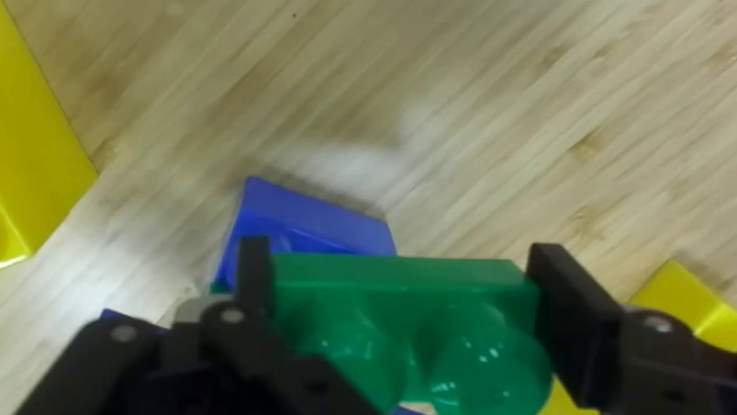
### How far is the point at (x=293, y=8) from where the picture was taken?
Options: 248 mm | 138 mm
248 mm

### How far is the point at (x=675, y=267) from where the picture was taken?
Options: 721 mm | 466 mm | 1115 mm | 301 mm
301 mm

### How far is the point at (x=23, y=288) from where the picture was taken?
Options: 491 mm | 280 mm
280 mm

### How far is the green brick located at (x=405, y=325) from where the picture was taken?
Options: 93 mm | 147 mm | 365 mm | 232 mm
147 mm

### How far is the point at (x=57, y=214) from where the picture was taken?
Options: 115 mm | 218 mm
218 mm

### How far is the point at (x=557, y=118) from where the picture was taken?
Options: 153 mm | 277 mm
277 mm

